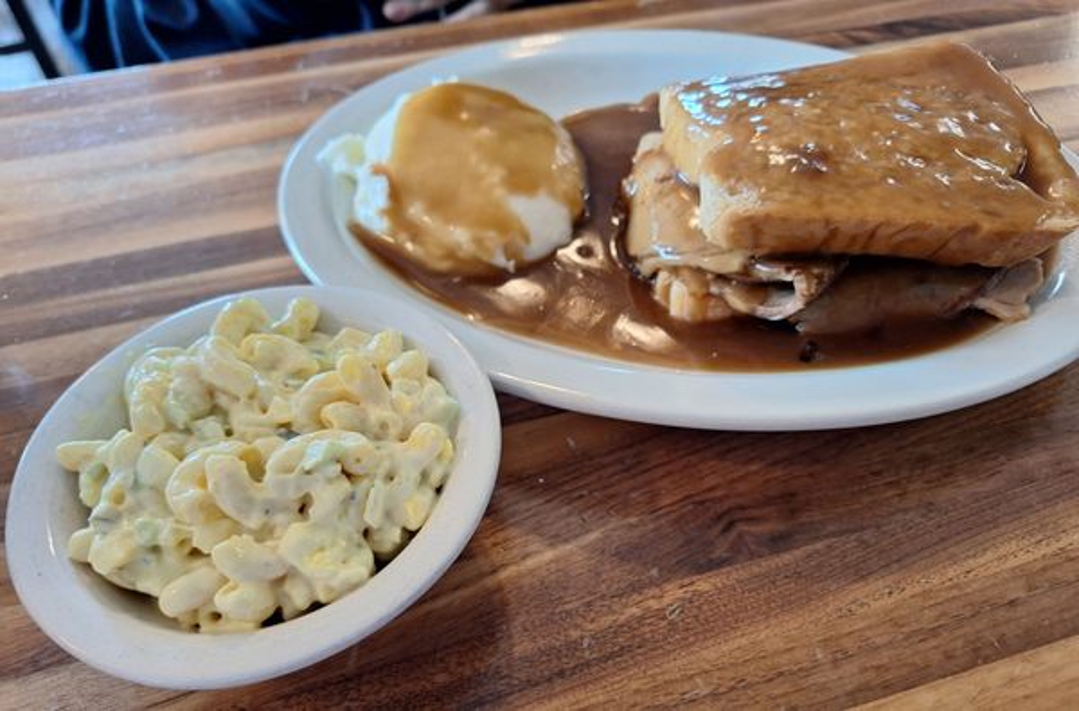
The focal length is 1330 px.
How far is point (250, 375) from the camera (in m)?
0.330
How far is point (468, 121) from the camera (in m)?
0.446
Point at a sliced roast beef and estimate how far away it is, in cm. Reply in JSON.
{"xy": [918, 294], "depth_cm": 39.2}
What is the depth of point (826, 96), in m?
0.407
